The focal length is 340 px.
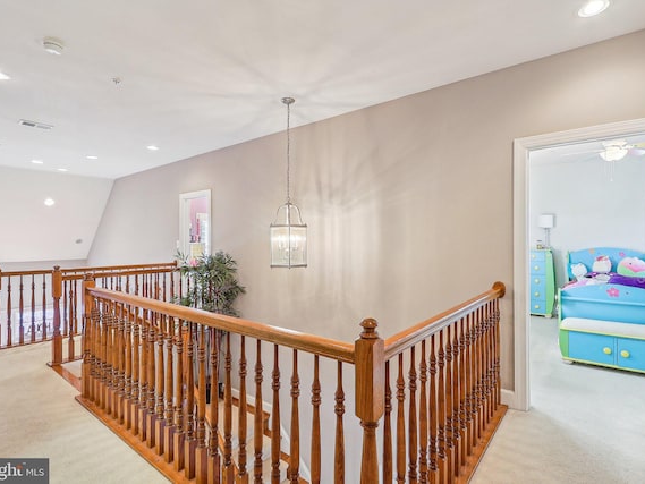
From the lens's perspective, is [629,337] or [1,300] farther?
[1,300]

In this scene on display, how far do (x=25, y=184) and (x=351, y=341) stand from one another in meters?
6.70

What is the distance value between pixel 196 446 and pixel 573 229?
20.8ft

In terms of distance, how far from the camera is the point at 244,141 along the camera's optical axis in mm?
4666

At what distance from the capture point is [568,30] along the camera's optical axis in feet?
6.98

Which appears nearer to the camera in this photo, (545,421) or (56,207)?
(545,421)

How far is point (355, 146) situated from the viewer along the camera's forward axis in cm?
353

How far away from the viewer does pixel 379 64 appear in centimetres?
258

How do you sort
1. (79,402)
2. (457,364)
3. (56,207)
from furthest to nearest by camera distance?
(56,207) > (79,402) > (457,364)

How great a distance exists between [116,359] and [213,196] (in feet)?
10.0

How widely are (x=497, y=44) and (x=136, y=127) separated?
3814 mm

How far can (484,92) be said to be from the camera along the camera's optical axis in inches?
107

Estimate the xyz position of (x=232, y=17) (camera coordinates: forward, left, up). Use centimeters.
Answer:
(208, 54, 135)

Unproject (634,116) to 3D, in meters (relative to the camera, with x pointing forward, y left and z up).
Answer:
(2.13, -2.00, 0.81)

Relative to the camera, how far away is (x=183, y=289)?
551cm

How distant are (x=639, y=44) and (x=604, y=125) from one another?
20.3 inches

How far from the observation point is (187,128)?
4.14 metres

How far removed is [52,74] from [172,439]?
9.49ft

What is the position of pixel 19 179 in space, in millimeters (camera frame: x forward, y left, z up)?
(6298, 5402, 1117)

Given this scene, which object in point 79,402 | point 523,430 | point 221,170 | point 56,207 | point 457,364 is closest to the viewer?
point 457,364

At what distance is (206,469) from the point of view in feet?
6.02

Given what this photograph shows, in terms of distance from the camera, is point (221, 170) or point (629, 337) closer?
point (629, 337)

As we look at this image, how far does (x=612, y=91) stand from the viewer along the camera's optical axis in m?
2.20
